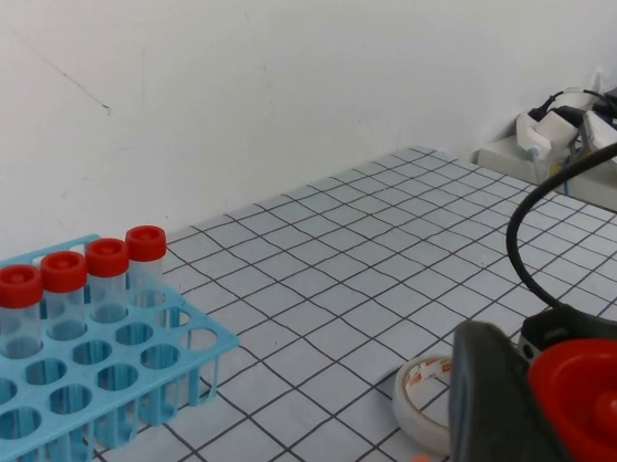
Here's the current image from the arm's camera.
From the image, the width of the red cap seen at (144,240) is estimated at 26mm.
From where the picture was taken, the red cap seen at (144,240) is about 479mm away.
